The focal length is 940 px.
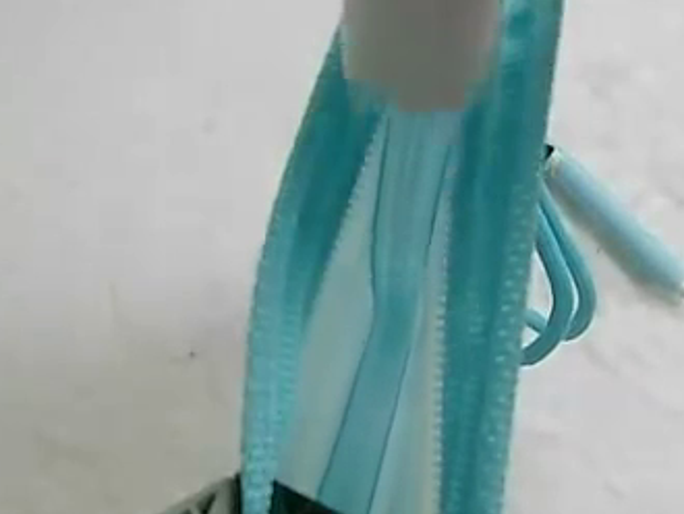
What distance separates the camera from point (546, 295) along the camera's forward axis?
0.988 ft

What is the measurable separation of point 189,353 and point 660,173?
0.538 feet

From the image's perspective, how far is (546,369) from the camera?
29.7 cm

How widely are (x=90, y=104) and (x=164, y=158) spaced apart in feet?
0.120

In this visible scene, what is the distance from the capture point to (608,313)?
30.1cm

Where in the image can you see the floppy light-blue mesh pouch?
(434, 334)

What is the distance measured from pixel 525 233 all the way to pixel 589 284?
162mm

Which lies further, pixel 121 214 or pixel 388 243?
pixel 121 214

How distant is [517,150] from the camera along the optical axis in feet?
0.447

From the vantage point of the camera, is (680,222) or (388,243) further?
(680,222)

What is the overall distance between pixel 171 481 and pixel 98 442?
0.094ft

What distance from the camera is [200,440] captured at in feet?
0.982

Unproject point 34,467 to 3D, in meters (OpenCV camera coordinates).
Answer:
(-0.101, 0.069, 0.302)

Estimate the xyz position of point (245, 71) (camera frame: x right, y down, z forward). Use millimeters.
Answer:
(-35, -66, 339)

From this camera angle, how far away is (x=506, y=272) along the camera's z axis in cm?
13.8

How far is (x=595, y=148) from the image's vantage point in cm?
31.9

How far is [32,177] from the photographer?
0.335 m
